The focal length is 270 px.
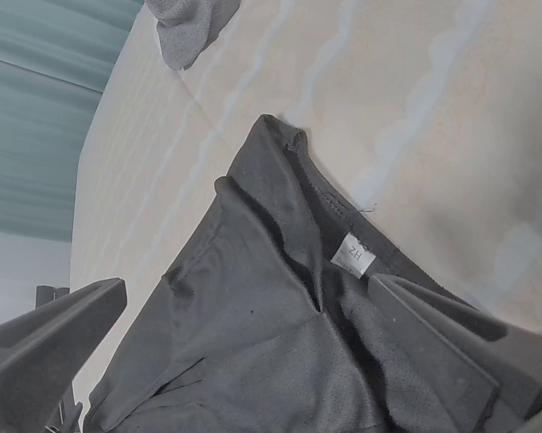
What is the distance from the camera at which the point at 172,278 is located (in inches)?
9.11

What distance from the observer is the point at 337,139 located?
0.153 meters

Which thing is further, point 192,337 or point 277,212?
point 192,337

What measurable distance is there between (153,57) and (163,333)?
517 millimetres

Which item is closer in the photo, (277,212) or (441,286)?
(441,286)

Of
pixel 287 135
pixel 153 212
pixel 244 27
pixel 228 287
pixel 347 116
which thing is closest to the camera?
pixel 347 116

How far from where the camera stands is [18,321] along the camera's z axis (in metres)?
0.049

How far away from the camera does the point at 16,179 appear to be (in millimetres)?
1456

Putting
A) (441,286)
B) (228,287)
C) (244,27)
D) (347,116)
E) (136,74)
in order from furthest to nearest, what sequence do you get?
(136,74) → (244,27) → (228,287) → (347,116) → (441,286)

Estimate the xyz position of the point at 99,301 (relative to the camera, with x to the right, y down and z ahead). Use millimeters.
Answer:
(-52, 29, 74)

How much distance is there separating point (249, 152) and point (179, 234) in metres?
0.138

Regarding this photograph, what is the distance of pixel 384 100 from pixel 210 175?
166 mm

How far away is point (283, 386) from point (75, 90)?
1.792m

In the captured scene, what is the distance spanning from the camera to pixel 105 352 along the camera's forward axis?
1.436ft

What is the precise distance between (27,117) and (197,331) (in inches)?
74.27

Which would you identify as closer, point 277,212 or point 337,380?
point 337,380

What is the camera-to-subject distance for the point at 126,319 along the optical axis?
363 mm

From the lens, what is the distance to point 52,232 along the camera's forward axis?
2.013 m

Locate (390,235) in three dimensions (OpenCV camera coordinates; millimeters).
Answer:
(59, 11, 130)

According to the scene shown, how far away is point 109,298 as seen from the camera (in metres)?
0.079

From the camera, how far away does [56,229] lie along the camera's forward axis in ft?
6.569

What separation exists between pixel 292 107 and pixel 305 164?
4.9cm

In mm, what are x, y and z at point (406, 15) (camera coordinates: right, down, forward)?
(83, -110, 117)
